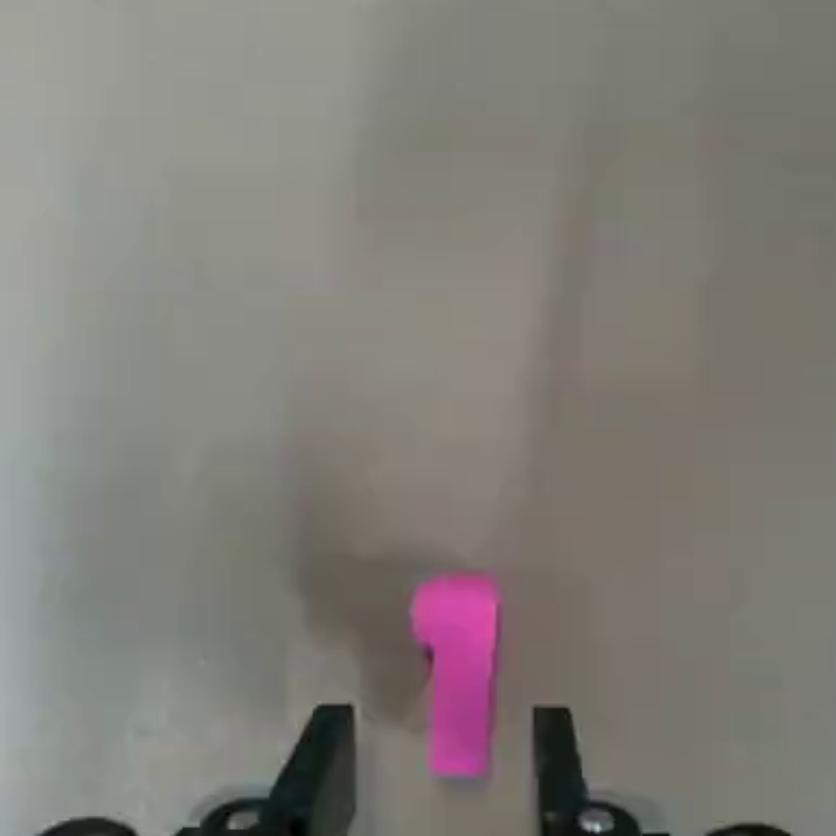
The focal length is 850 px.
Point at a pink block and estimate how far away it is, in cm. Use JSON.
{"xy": [454, 611], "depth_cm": 16.0}
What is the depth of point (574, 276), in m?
0.16
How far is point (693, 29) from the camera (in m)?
0.15
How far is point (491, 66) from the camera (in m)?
0.15
